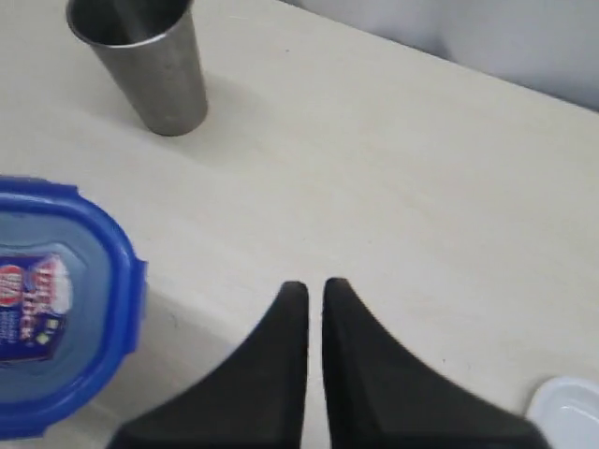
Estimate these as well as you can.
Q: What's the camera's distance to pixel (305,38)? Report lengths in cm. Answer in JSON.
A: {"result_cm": 47.7}
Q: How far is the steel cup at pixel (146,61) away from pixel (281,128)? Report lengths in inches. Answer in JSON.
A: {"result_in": 5.4}
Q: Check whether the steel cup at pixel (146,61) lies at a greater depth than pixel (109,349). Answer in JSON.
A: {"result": true}
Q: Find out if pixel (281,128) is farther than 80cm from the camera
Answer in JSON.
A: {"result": false}
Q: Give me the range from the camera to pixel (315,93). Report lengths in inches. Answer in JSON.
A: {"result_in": 17.5}
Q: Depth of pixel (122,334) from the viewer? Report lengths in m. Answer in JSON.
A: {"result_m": 0.169}
